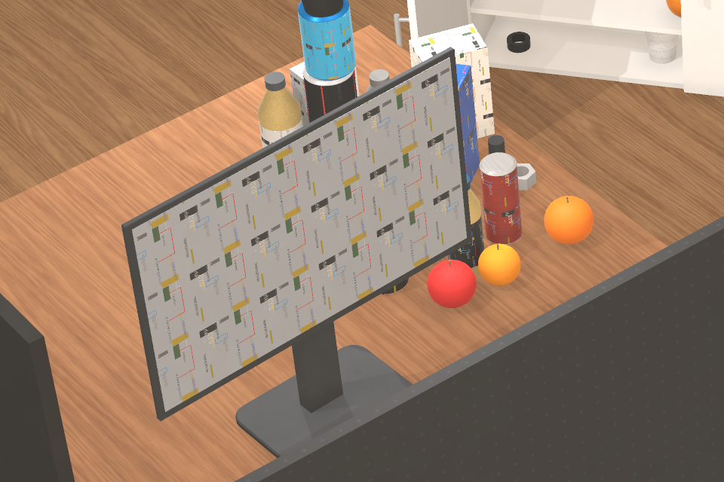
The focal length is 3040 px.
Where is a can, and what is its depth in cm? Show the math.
Location: (327, 44)
Endpoints: (302, 42), (352, 36)
Size in the image = √((352 - 302)² + (42 - 36)²) = 50 px
Real size ≈ 7.2 cm
Distance = focal length × real size / size in the image = 3040 × 7.2 / 50 = 437.8 cm
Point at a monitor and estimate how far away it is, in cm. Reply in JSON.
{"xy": [302, 255], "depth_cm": 393.6}
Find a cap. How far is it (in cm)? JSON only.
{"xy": [496, 144], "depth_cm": 450.4}
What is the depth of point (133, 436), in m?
4.122
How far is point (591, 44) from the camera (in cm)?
620.5
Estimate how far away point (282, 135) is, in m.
4.450
